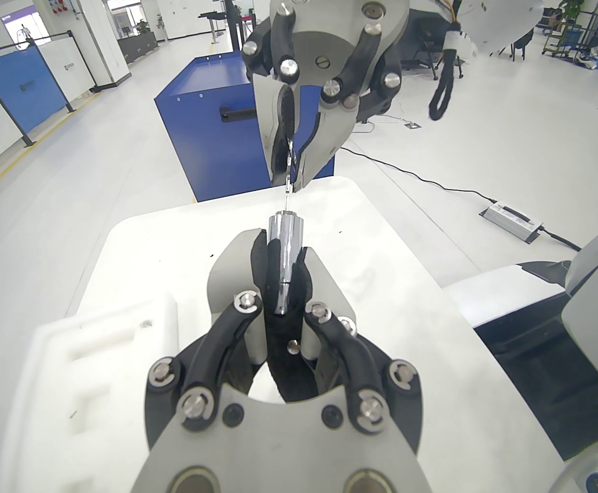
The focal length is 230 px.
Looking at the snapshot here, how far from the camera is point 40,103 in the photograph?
9.706 feet

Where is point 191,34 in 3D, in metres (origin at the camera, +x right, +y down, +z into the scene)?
(-2.591, -5.190, 5.311)

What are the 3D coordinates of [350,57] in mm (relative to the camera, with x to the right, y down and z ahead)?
(26, -94, 115)

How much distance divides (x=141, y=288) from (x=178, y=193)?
152.4 cm

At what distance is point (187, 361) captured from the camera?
0.238 feet

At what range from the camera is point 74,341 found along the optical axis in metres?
0.290

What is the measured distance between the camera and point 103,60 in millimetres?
4138

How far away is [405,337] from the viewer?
1.040 ft

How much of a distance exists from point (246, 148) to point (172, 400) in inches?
23.13

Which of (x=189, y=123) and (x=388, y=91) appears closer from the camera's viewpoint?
(x=388, y=91)

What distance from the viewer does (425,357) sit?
11.73 inches

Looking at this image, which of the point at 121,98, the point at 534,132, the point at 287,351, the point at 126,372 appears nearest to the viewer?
the point at 287,351

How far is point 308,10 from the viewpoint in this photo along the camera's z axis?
112mm

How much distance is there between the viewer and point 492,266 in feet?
3.725

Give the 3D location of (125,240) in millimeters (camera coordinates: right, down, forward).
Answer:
(-383, -13, 481)

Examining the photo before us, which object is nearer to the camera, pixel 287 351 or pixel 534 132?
pixel 287 351

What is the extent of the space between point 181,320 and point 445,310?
398 mm

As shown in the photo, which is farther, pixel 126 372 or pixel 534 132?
pixel 534 132

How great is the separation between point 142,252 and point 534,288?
99.9 cm

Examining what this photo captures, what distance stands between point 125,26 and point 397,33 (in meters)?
7.938

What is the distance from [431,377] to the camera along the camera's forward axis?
281 millimetres

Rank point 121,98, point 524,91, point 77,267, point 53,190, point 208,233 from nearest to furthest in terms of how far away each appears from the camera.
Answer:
point 208,233 < point 77,267 < point 53,190 < point 524,91 < point 121,98

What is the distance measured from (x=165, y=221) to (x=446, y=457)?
613mm
